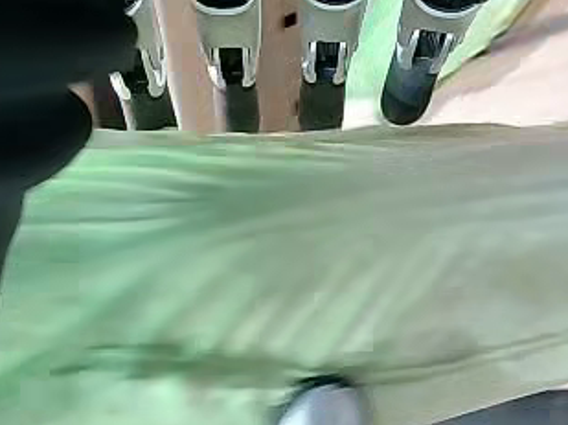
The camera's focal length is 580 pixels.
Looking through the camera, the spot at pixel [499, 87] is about 51.4 centimetres away.
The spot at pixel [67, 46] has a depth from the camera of 5.9 centimetres.
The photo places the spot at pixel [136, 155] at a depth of 11.7 centimetres.
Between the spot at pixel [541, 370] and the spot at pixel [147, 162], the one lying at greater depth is the spot at pixel [541, 370].
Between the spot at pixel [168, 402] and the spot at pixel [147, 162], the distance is 4.7 centimetres.
